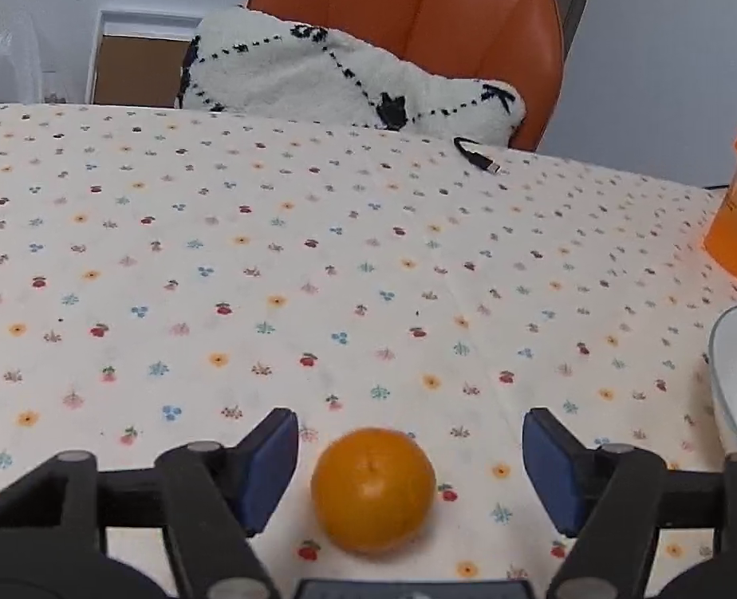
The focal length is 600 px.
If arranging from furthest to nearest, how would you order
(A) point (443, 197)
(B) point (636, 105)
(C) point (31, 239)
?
(B) point (636, 105) → (A) point (443, 197) → (C) point (31, 239)

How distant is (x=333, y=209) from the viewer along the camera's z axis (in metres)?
0.34

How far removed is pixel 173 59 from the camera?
4.528 feet

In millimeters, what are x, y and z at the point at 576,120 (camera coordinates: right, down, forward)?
(606, -528, 1616)

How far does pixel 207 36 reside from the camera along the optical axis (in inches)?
29.10

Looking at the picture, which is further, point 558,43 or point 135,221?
point 558,43

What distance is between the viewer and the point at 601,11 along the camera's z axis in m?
1.48

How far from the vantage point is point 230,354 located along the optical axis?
0.24 metres

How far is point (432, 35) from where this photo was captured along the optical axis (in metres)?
0.84

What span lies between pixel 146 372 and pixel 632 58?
1.53m

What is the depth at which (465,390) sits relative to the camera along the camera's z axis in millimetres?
250

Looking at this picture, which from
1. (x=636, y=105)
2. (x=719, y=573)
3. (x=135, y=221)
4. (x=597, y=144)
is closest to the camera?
(x=719, y=573)

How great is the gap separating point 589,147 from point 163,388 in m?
1.58

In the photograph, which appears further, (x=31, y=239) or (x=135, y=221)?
(x=135, y=221)

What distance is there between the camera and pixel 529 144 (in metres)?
0.79

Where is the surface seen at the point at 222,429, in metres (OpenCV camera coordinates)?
(-0.053, 0.047, 0.207)

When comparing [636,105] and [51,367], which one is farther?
[636,105]

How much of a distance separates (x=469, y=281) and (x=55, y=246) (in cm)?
21.6

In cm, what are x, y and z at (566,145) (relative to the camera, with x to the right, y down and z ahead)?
(58.9, -46.1, 166.8)

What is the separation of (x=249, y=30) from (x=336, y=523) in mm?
724

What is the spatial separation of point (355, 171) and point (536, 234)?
0.13 m

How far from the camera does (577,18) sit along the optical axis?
158.8cm

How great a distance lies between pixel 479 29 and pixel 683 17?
2.442ft
